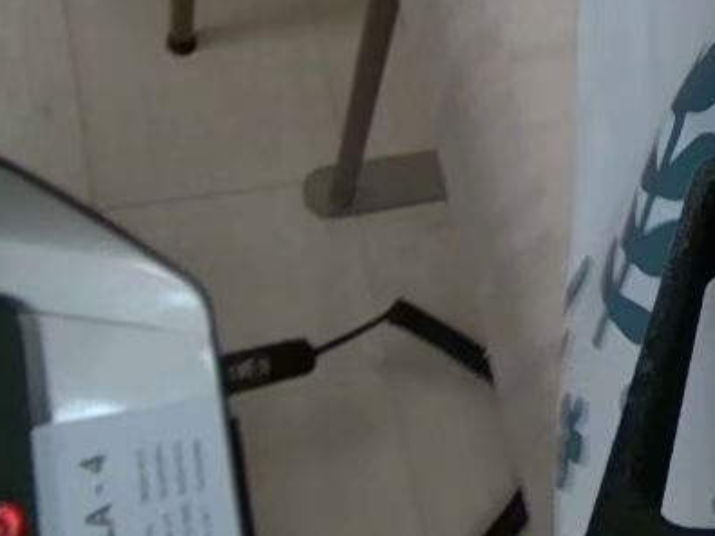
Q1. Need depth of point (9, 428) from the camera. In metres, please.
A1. approximately 0.687 metres

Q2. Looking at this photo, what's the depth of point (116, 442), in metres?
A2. approximately 0.689 metres

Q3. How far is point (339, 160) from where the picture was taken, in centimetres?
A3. approximately 96.6 centimetres

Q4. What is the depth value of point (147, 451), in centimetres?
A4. approximately 68.9 centimetres

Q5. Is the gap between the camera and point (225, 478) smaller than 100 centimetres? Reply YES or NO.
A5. YES

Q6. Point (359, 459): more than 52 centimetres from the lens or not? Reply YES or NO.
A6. YES

